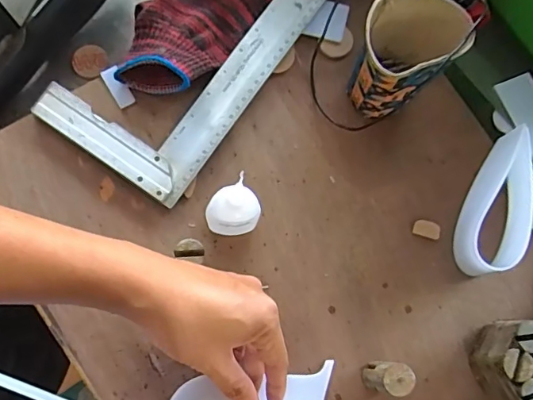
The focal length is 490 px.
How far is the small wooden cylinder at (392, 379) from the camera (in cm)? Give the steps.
Endpoints: (361, 368), (415, 386)
True size ≈ 4.6 cm
Size in the image = sqrt((415 - 361)^2 + (386 - 368)^2) = 57 px
Depth = focal length * true size / size in the image = 490 * 4.6 / 57 = 39.5 cm
